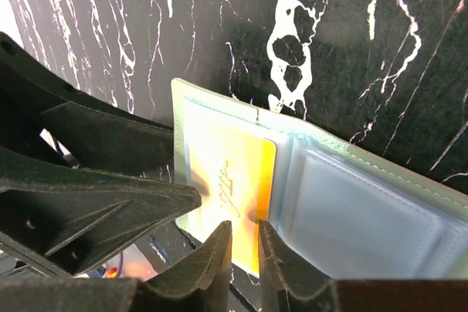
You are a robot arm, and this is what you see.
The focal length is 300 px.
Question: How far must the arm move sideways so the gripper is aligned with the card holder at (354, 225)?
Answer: Around 1.7 inches to the right.

